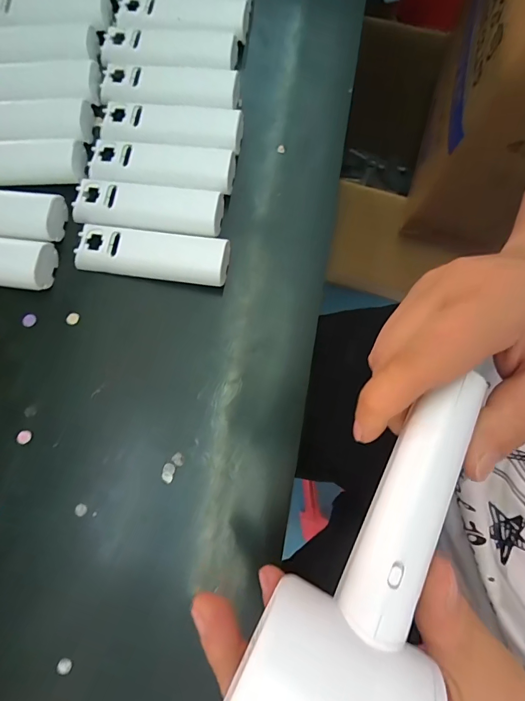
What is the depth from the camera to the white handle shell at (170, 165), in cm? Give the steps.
Opposite edges: (92, 157), (234, 173)
Actual size parallel to the image plane ≈ 10.5 cm
Size in the image = √((234 − 92)² + (173 − 157)²) = 143 px
Focal length ≈ 390 px
Distance from the camera = focal length × actual size ÷ size in the image = 390 × 10.5 ÷ 143 = 28.6 cm
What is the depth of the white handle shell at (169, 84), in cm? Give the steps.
Opposite edges: (101, 85), (239, 90)
Actual size parallel to the image plane ≈ 10.7 cm
Size in the image = √((239 − 101)² + (90 − 85)²) = 138 px
Distance from the camera = focal length × actual size ÷ size in the image = 390 × 10.7 ÷ 138 = 30.2 cm
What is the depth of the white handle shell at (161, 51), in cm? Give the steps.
Opposite edges: (101, 46), (238, 51)
Actual size parallel to the image plane ≈ 10.8 cm
Size in the image = √((238 − 101)² + (51 − 46)²) = 137 px
Distance from the camera = focal length × actual size ÷ size in the image = 390 × 10.8 ÷ 137 = 30.7 cm
